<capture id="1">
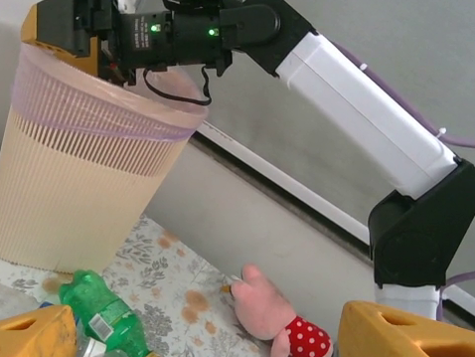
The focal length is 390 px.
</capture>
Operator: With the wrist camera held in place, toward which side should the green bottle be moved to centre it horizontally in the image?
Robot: right
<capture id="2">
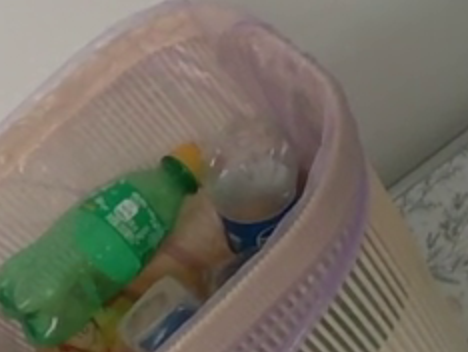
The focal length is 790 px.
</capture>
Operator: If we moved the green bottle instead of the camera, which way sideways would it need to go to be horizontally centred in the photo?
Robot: right
